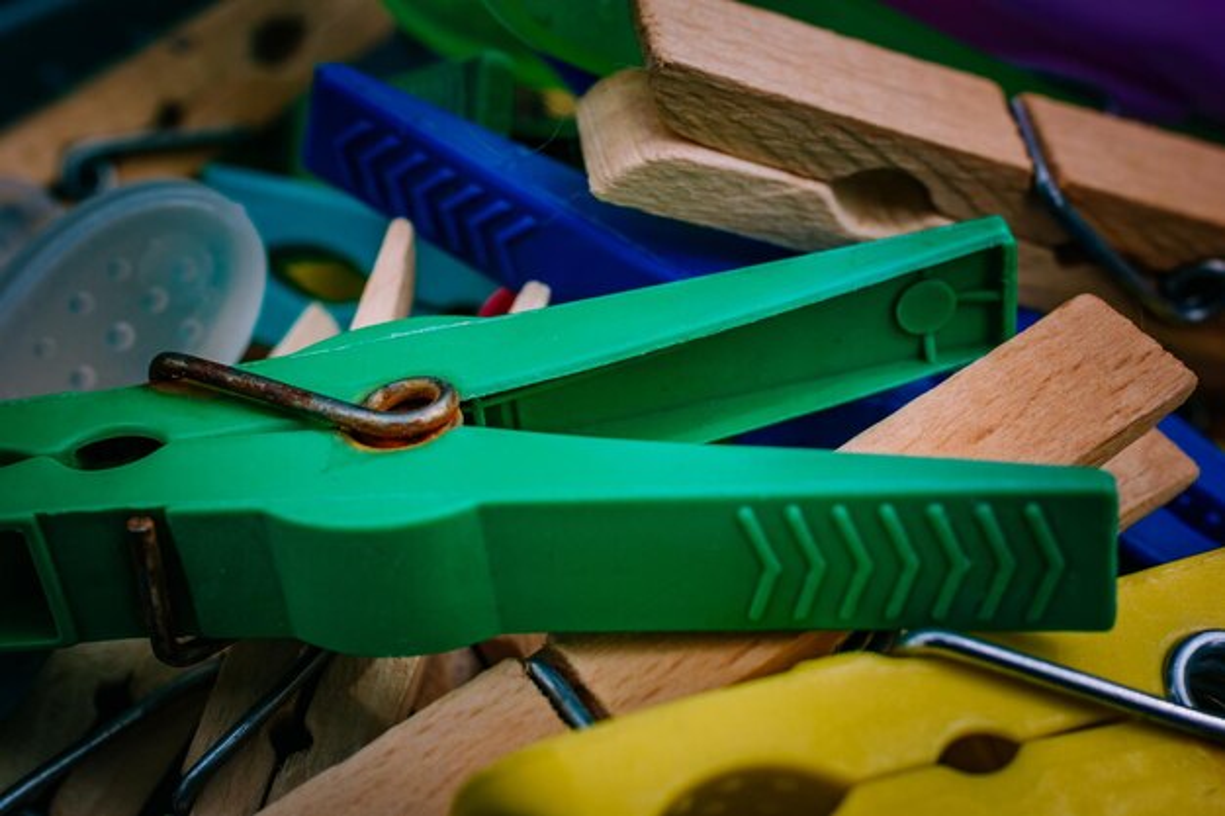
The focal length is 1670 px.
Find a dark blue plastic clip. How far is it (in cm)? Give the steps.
Pixel: (498, 198)
Opposite edges: (310, 120), (791, 253)
Span in the image = sqrt((791 - 310)^2 + (253 - 120)^2) = 499 px
Real span: about 3.7 cm
Depth = focal length * real span / span in the image = 1670 * 3.7 / 499 = 12.4 cm
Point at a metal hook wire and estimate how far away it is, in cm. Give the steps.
Pixel: (321, 404)
Opposite edges: (149, 368), (454, 419)
Span in the image = sqrt((454 - 149)^2 + (419 - 368)^2) = 309 px
Real span: about 1.8 cm
Depth = focal length * real span / span in the image = 1670 * 1.8 / 309 = 9.7 cm
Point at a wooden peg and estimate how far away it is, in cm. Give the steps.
Pixel: (955, 419)
Opposite edges: (586, 689), (1155, 343)
Span in the image = sqrt((1155 - 586)^2 + (689 - 343)^2) = 666 px
Real span: about 4.1 cm
Depth = focal length * real span / span in the image = 1670 * 4.1 / 666 = 10.3 cm
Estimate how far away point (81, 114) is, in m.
0.161
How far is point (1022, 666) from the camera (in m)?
0.094
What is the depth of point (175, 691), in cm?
10.9
